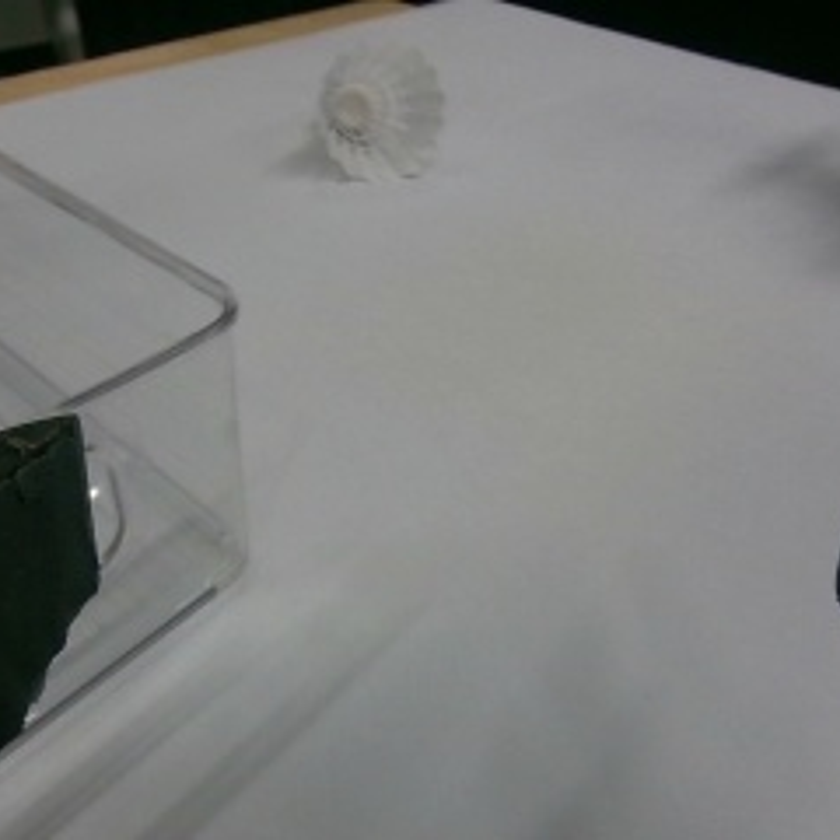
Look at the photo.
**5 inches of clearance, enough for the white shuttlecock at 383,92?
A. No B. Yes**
B. Yes

